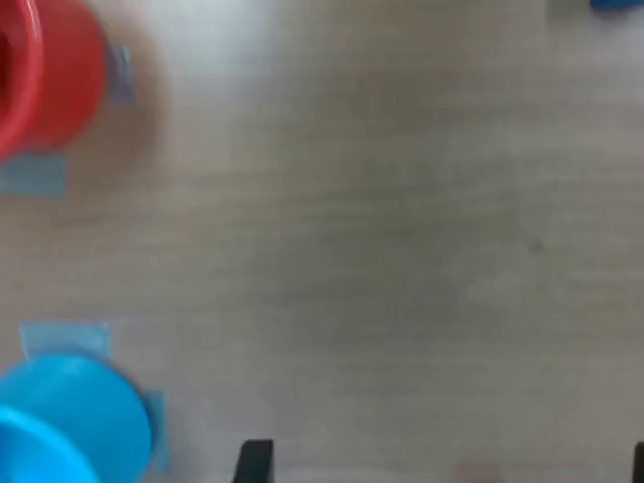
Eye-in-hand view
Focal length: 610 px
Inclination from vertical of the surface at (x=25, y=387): 9 degrees
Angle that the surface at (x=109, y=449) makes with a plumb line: 8 degrees
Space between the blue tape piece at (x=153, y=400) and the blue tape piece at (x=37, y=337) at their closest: 2.6 centimeters
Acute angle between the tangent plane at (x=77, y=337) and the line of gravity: 90 degrees
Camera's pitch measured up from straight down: 12 degrees
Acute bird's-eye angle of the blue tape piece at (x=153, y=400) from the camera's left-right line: 88 degrees
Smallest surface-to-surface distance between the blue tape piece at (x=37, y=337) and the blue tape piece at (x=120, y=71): 10.5 centimeters
